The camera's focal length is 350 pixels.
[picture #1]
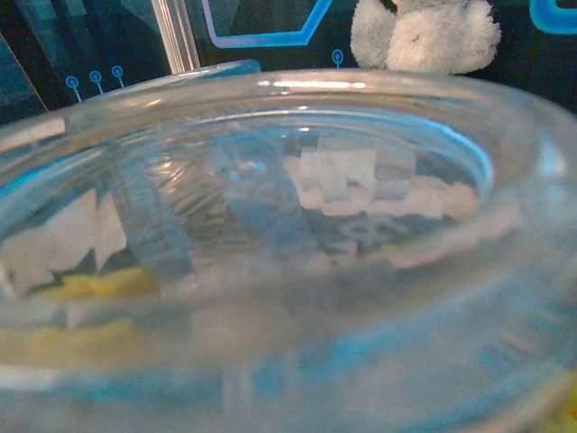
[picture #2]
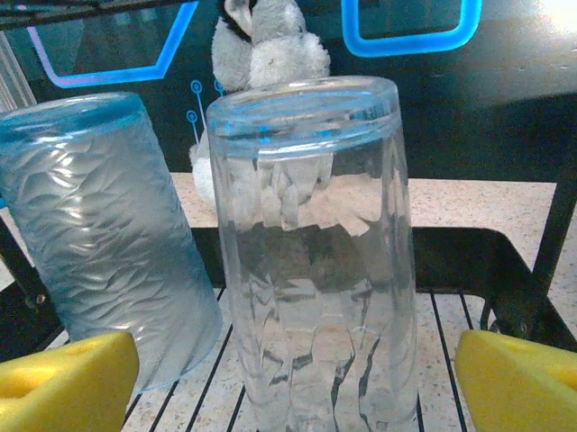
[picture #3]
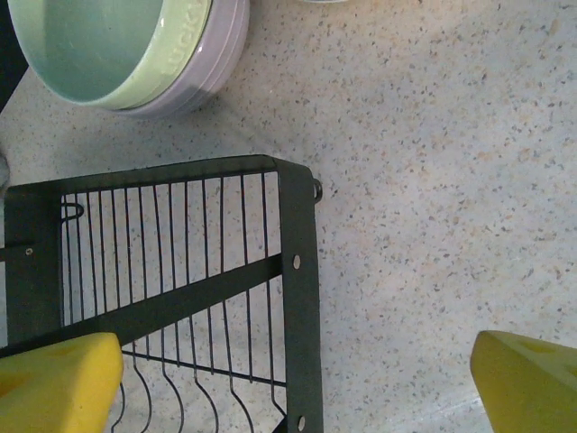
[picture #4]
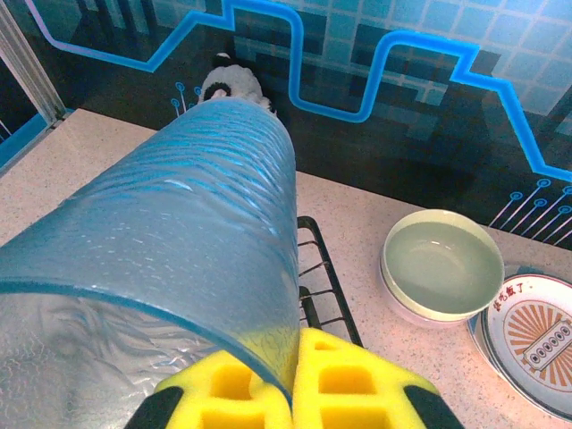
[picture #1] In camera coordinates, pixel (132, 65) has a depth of 59.7 centimeters.
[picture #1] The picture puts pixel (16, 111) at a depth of 50.6 centimeters.
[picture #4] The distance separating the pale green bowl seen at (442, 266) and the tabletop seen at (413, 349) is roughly 13.0 centimeters.
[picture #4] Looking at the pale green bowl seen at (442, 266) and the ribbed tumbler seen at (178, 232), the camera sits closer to the ribbed tumbler.
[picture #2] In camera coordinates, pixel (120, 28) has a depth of 46.6 centimeters.
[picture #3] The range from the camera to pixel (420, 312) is 22.5 centimeters.
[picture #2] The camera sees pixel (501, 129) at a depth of 37.2 centimeters.
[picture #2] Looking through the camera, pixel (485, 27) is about 33.6 centimeters away.
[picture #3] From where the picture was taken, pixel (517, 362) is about 7.6 centimeters away.
